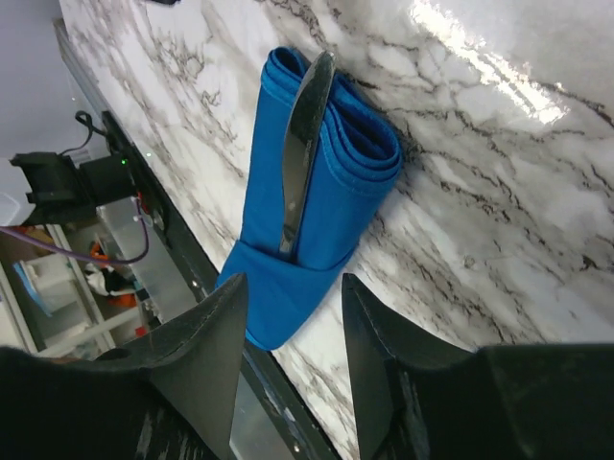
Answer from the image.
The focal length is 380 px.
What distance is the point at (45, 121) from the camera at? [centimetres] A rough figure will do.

Its depth is about 71 centimetres.

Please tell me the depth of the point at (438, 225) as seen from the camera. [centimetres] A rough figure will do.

16 centimetres from the camera.

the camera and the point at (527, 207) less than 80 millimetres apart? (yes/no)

no

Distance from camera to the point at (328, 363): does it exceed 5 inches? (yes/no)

yes

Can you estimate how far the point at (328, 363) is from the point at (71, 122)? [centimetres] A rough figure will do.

Straight line: 74 centimetres.

